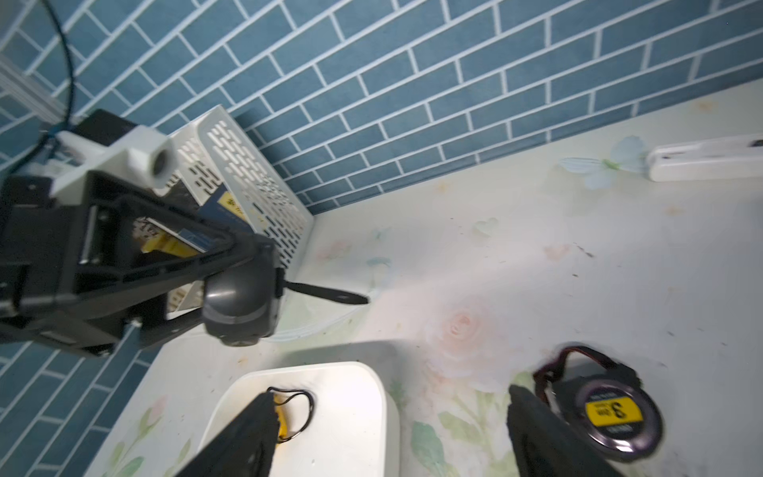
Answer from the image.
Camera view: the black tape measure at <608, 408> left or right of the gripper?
right
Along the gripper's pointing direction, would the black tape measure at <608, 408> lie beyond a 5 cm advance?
yes
